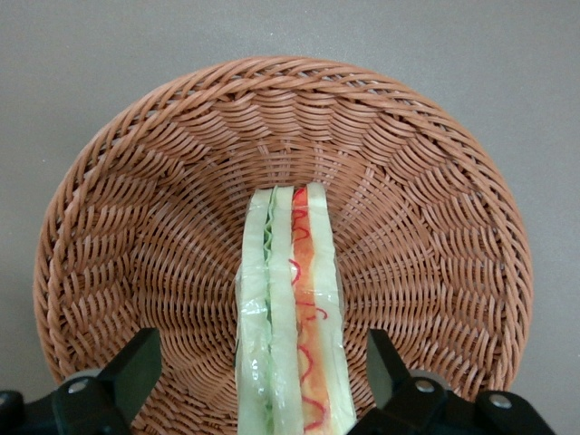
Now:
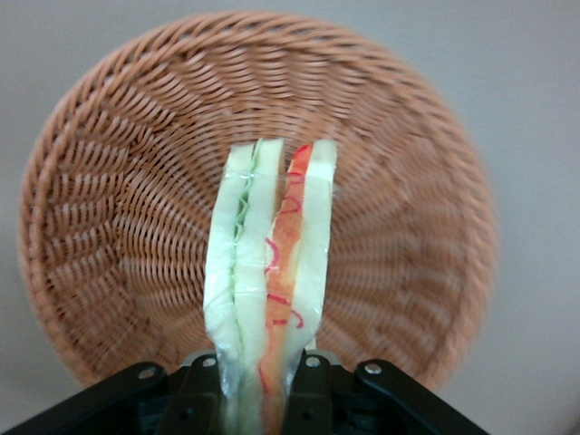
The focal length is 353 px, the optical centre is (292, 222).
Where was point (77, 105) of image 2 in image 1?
[115, 138]
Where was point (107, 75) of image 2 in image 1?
[150, 110]
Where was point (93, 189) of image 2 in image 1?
[117, 221]
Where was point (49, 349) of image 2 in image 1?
[45, 382]
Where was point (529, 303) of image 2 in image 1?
[548, 356]
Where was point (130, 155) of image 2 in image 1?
[157, 187]
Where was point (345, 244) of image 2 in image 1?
[372, 289]
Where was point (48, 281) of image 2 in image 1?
[62, 317]
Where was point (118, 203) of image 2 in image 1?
[139, 235]
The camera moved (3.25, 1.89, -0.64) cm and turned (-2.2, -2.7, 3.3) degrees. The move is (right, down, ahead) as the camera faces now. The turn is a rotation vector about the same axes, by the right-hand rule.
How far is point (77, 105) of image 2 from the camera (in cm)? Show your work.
In image 1: (115, 138)
Lens distortion: small
Without the rotation = (115, 138) rotated by (2.2, 2.7, -3.3) degrees = (129, 135)
Disparity in x = 129 - 77 = 52 px
Pixels from centre = 129 - 292 = -163 px
Depth = (focal length × move right - pixels from centre × move ahead) / disparity = (353 × 3.25 - (-163) × (-0.64)) / 52 = (1147.25 - 104.32) / 52 = 1042.93 / 52 = 20.1 cm
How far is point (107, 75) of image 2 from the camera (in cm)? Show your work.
In image 1: (150, 110)
Lens distortion: small
Without the rotation = (150, 110) rotated by (2.2, 2.7, -3.3) degrees = (161, 105)
Disparity in x = 161 - 107 = 54 px
Pixels from centre = 161 - 292 = -131 px
Depth = (focal length × move right - pixels from centre × move ahead) / disparity = (353 × 3.25 - (-131) × (-0.64)) / 54 = (1147.25 - 83.84) / 54 = 1063.41 / 54 = 19.7 cm
